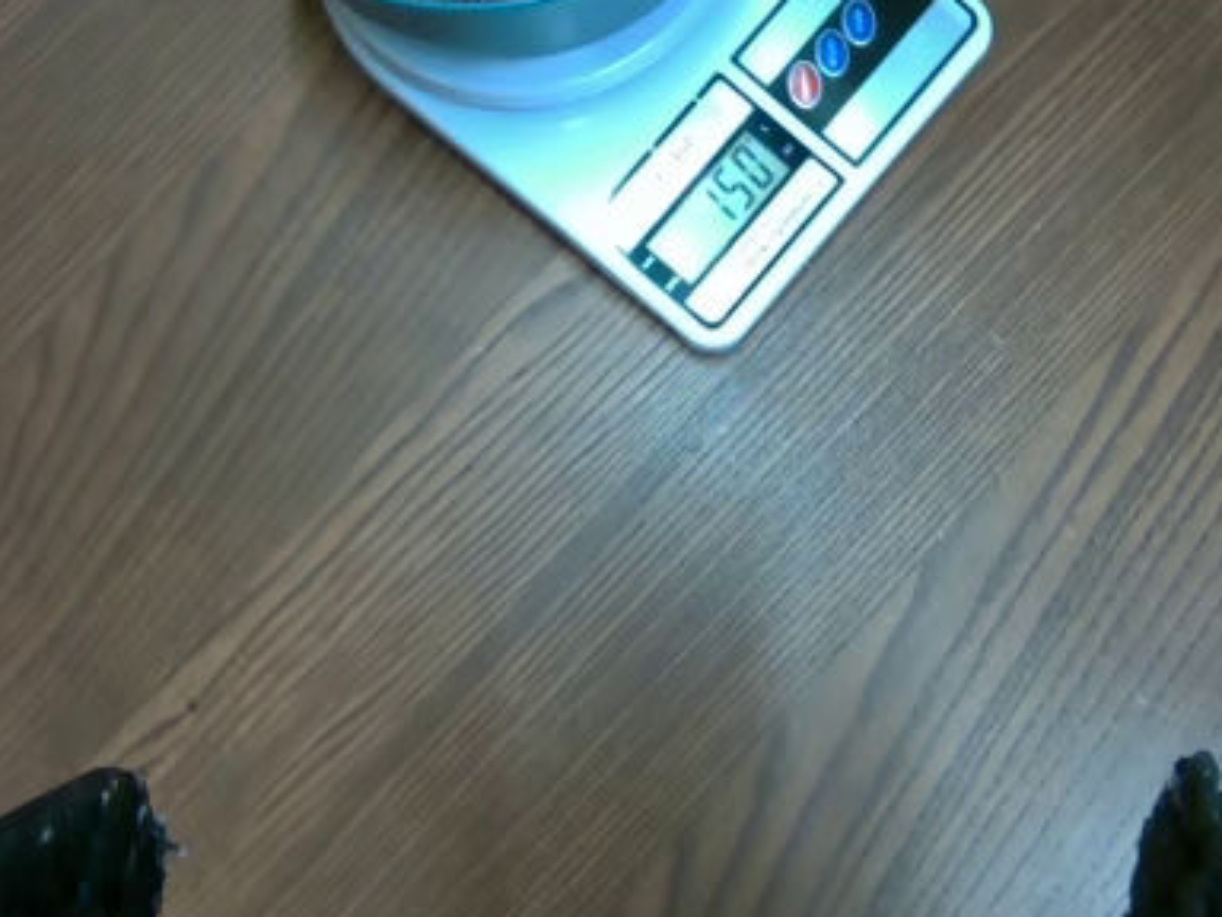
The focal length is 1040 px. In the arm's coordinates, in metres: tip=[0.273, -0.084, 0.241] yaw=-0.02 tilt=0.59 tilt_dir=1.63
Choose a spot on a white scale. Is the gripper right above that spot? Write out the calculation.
White scale: at (803, 125)
Going straight down, the gripper lands at: (701, 666)
Offset right in the image ≈ 0.033 m
Offset up in the image ≈ 0.178 m
Image right, in the arm's axes = (cos(yaw), sin(yaw)) = (cos(-0.02), sin(-0.02)) = (1.000, -0.020)
Image up, in the arm's axes = (-sin(yaw), cos(yaw)) = (0.020, 1.000)
Move = offset right * image right + offset up * image up = 0.033 * (1.000, -0.020) + 0.178 * (0.020, 1.000) = (0.037, 0.177) m
Target = tip + move = (0.273, -0.084) + (0.037, 0.177) = (0.310, 0.093) m
Distance to move = sqrt(0.037^2 + 0.177^2) = 0.181 m
Lined up (within 0.02 m)? 0.181 >= 0.02, so no
